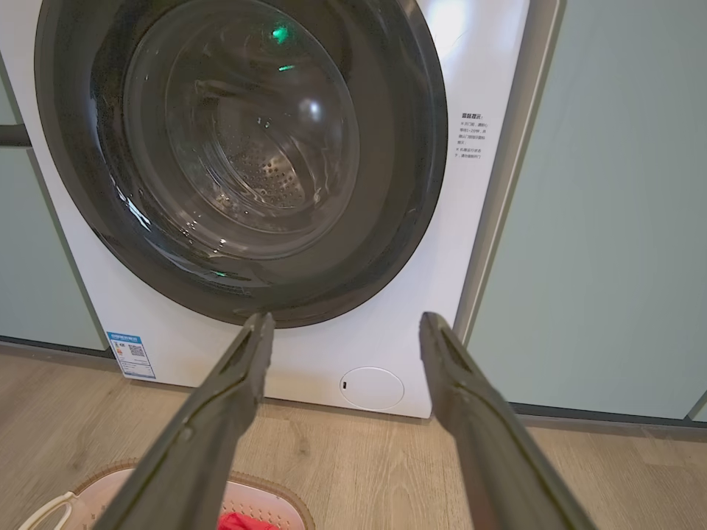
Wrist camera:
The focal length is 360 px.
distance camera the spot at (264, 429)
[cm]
Its depth is about 66.3 cm.
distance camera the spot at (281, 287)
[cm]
Its depth is about 52.3 cm.
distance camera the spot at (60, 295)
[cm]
Its depth is about 62.9 cm.
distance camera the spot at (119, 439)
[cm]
Its depth is about 62.4 cm.
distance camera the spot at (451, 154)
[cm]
Its depth is about 43.3 cm.
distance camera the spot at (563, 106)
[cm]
Its depth is about 41.6 cm.
